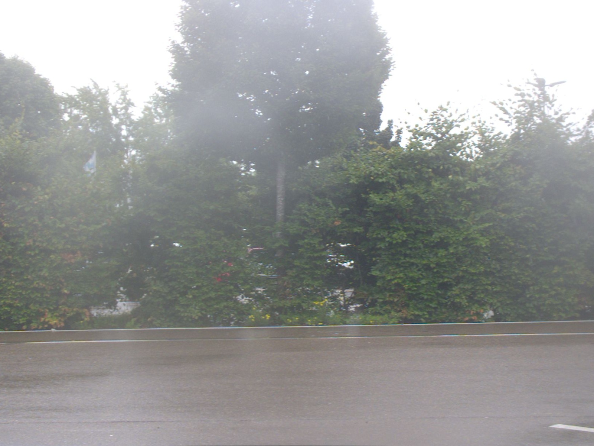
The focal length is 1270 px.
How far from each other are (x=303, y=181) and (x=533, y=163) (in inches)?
130

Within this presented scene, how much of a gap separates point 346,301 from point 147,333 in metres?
2.89

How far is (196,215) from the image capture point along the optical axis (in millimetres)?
17481

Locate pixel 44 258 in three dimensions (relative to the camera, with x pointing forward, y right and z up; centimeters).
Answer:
(1739, -346, -48)

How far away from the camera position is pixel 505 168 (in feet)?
57.8

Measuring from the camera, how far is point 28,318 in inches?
684

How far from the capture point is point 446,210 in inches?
687

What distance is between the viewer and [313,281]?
57.6 ft

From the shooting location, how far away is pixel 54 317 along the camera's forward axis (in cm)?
1736

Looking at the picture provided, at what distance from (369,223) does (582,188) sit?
301 centimetres

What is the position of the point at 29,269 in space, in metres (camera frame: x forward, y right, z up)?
(17.41, -3.67, -0.64)

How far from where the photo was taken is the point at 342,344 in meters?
14.7

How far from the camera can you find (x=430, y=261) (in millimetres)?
17447

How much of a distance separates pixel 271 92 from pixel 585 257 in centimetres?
481

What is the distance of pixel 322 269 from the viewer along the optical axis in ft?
57.5

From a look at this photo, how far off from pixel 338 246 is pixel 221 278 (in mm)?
2026

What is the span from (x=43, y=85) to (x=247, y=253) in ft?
152

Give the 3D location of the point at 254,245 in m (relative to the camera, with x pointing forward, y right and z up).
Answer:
(17.68, -0.59, -0.30)
